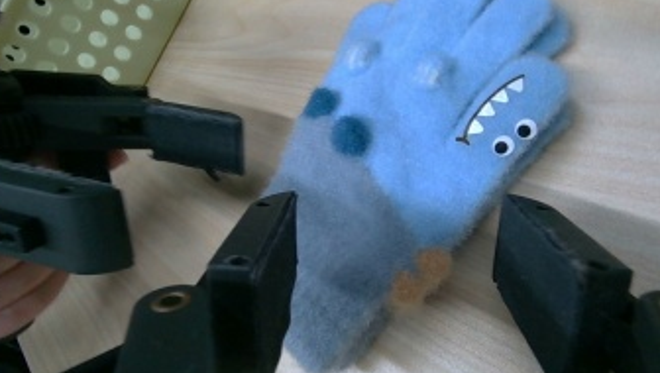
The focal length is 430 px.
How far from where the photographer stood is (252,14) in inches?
9.60

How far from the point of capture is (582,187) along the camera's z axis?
109 mm

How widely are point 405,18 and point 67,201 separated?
11.6 cm

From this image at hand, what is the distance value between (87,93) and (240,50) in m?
0.083

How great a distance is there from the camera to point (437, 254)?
115mm

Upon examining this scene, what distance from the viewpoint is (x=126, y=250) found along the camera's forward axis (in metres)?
0.115

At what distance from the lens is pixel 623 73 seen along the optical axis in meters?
0.112

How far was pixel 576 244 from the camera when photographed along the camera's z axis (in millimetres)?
69

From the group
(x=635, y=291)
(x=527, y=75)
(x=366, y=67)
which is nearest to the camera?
(x=635, y=291)

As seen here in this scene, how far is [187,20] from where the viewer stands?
0.964ft

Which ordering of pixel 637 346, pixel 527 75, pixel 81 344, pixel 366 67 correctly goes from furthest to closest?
pixel 81 344
pixel 366 67
pixel 527 75
pixel 637 346

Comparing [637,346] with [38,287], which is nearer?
[637,346]

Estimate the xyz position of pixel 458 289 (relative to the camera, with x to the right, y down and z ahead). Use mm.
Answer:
(37, 30, 121)

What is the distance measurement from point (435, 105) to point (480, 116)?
15mm

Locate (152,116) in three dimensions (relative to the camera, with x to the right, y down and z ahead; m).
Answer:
(-0.068, -0.027, 0.170)

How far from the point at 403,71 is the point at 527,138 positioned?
0.150 feet

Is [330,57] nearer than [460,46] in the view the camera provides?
No

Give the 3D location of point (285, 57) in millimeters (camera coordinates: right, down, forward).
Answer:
(-21, -63, 211)

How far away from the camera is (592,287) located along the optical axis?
0.204ft

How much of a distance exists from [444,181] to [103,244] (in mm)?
92

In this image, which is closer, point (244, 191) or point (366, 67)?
point (366, 67)

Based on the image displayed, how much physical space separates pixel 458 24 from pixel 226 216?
0.417 ft

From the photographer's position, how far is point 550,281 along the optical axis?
7.1 cm
